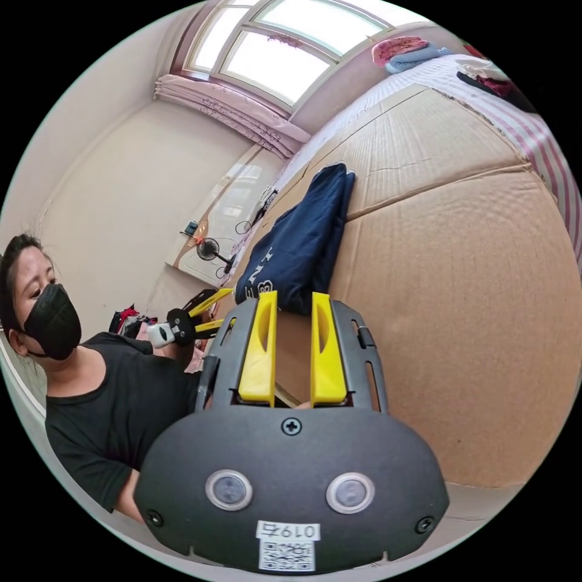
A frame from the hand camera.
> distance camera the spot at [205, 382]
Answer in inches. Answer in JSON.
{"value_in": 2.4}
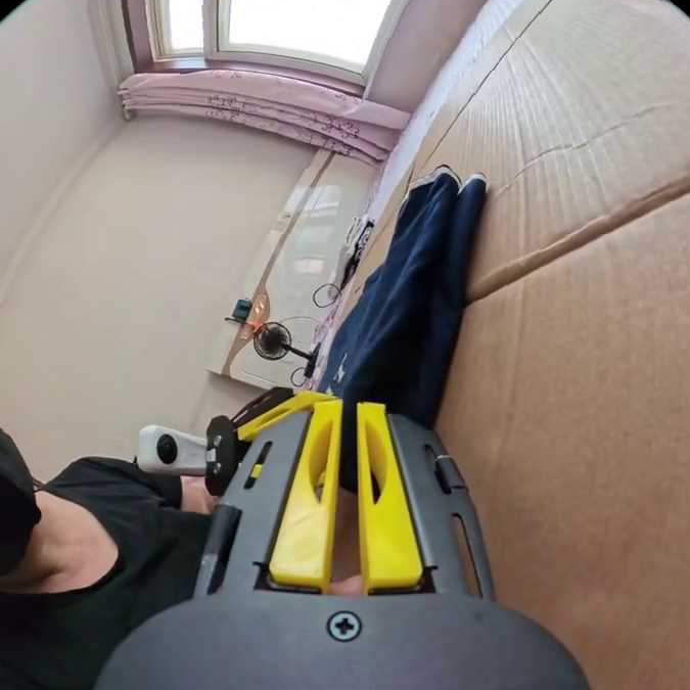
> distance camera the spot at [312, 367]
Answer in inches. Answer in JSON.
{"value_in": 47.9}
